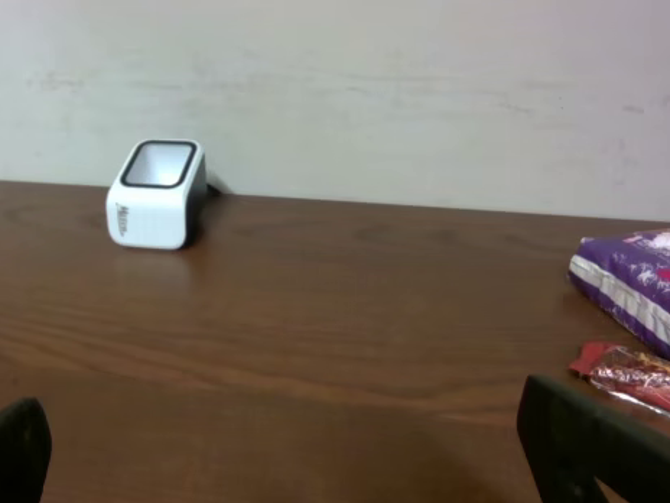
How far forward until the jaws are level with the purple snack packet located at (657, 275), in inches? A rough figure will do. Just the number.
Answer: 10
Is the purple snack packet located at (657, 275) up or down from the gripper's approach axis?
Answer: down
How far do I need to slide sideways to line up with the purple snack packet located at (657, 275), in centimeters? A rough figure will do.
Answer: 30 right
